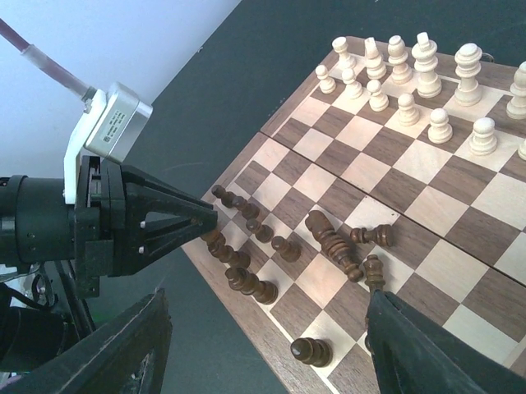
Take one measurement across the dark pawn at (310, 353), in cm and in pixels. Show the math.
True span ≈ 1.4 cm
Edges: (308, 364), (313, 339)
Span in pixels = sqrt((313 - 308)^2 + (364 - 339)^2) = 25 px
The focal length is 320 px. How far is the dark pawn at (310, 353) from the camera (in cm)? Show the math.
Distance from the camera = focal length * true span / span in pixels = 320 * 1.4 / 25 = 17.9 cm
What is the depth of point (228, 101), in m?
0.440
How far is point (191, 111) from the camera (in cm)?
47.5
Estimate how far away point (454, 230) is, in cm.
20.7
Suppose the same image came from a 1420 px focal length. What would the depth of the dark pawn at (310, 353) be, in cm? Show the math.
Distance from the camera = focal length * true span / span in pixels = 1420 * 1.4 / 25 = 79.5 cm
